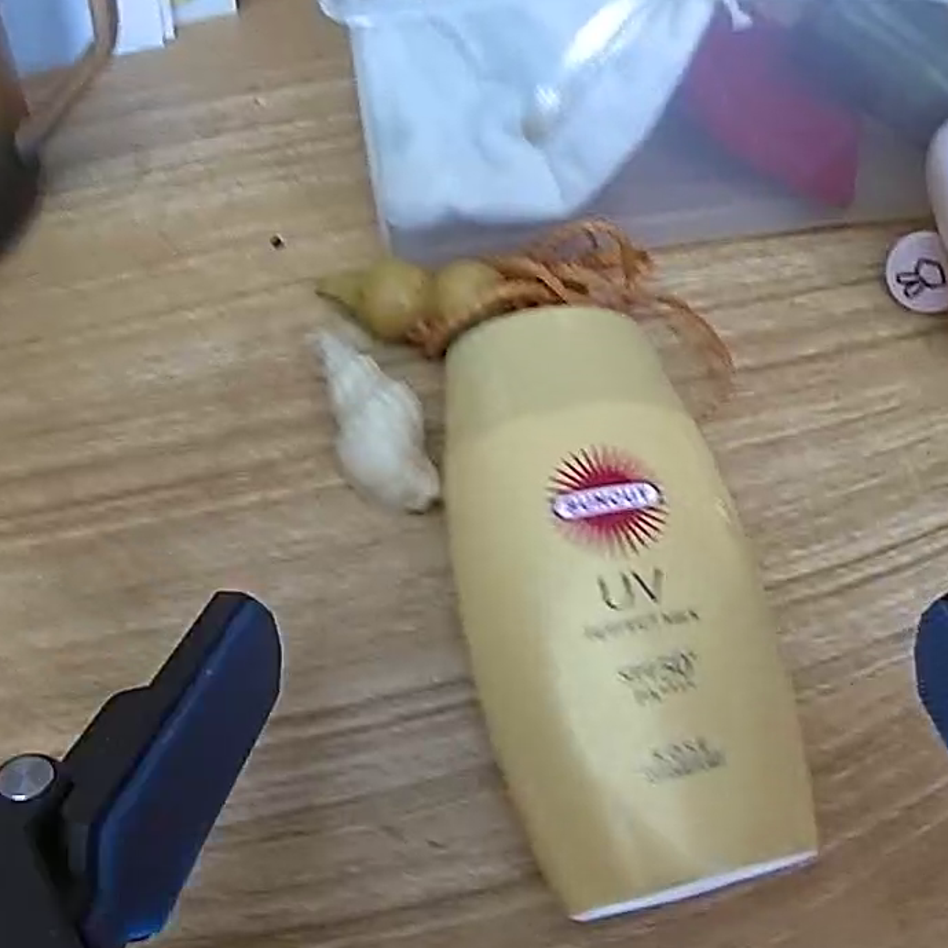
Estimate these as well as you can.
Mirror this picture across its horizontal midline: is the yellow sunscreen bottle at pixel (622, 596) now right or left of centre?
right
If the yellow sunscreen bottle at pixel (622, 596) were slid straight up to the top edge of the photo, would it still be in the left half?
no
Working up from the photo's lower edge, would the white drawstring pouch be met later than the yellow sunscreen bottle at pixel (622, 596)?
yes
